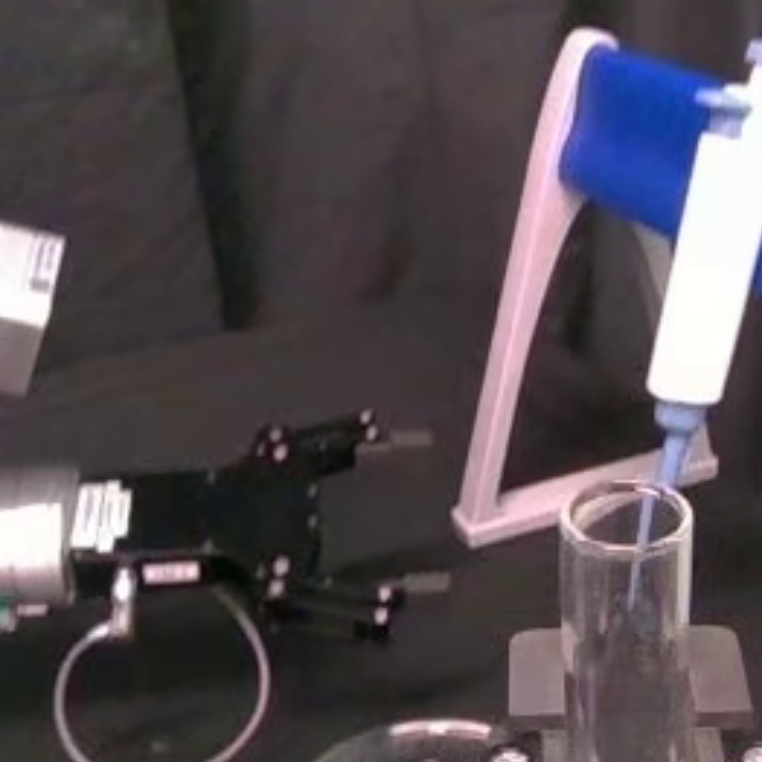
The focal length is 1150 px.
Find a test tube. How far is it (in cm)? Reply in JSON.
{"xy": [618, 571], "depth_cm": 13.9}
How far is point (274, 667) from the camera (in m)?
0.547
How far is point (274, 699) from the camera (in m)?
0.529
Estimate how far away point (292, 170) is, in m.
0.885
